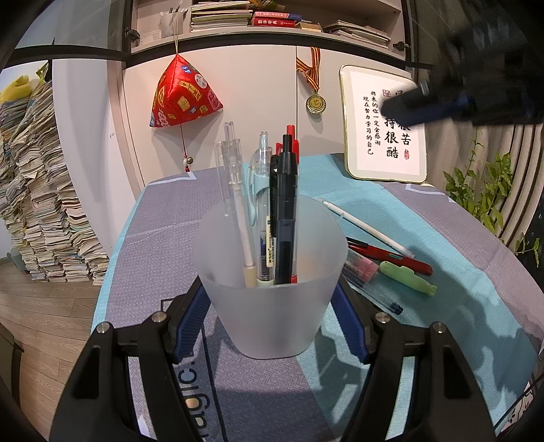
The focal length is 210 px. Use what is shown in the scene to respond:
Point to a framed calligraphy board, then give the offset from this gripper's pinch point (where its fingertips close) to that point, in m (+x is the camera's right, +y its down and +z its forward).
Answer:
(384, 136), offset (0.216, -0.200, 0.208)

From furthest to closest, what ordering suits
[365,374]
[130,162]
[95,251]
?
[95,251]
[130,162]
[365,374]

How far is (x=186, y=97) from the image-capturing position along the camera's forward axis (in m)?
0.37

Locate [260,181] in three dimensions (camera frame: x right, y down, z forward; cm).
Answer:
(-0.7, -2.1, 10.6)

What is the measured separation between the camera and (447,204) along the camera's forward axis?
29.3 centimetres

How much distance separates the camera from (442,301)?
0.481 ft

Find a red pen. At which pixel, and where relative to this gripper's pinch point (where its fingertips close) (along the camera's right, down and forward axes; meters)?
(391,255), offset (0.128, 0.002, 0.067)

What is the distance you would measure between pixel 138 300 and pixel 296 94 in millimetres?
642

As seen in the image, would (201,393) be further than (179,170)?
No

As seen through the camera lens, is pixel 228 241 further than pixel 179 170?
No

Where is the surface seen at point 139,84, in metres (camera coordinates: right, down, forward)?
(-0.379, -0.389, 0.405)

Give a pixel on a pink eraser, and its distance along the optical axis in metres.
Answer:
(360, 265), 0.185 metres

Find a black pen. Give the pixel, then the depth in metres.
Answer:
[285,211], 0.106 metres

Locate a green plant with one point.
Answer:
[483,190]

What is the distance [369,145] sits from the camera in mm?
345

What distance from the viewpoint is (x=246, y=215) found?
0.354 feet

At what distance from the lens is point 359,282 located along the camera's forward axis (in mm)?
178

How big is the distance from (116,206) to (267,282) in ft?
2.15

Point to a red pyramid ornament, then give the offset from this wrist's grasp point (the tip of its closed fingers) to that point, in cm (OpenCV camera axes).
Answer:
[184, 95], offset (-19.4, -30.9, 23.3)

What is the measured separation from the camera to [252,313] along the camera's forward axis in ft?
0.27

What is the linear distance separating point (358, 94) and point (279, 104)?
0.30 meters

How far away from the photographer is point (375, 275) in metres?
0.18

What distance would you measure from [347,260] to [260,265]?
0.11 meters
